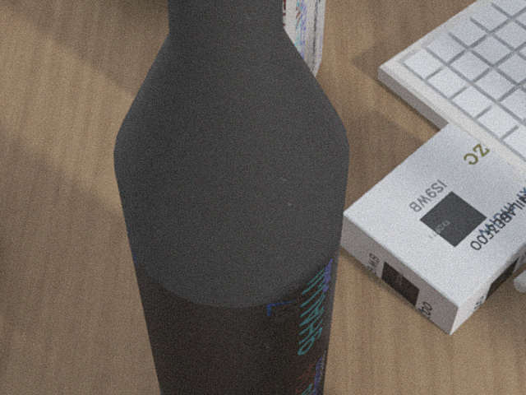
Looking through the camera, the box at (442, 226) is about 19 in away.
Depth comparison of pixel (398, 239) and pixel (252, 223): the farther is pixel (398, 239).
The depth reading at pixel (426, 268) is 19 in.
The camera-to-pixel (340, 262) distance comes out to 20 in.
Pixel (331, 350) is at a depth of 19 in.
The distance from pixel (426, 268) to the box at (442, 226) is 1 in.
